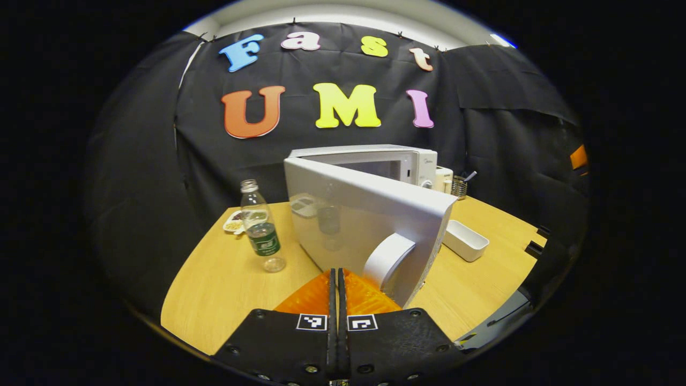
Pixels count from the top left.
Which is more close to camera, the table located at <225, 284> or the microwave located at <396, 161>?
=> The table.
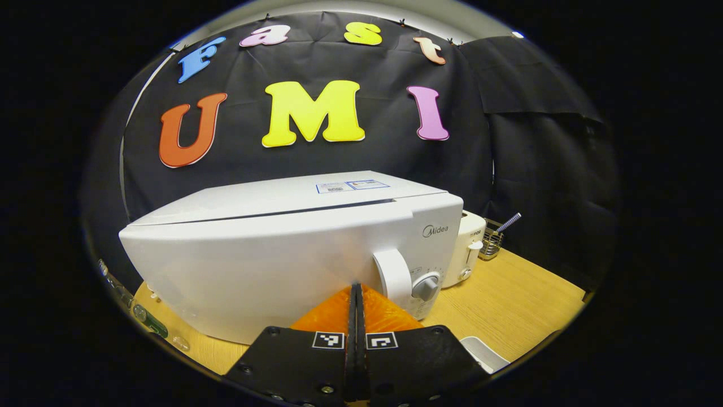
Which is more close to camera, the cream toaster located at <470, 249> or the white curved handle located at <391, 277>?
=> The white curved handle.
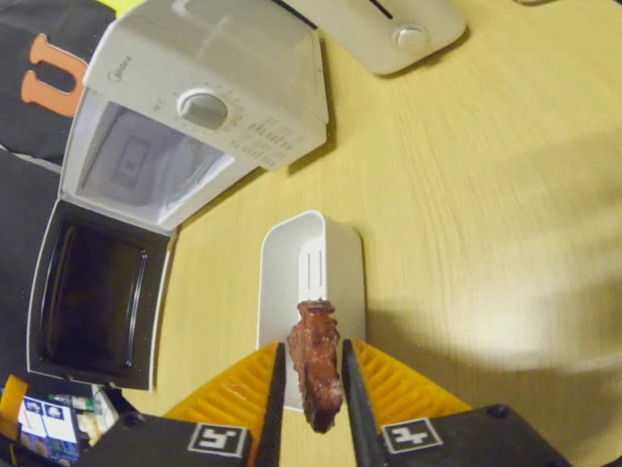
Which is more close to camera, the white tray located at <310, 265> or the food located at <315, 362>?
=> The food.
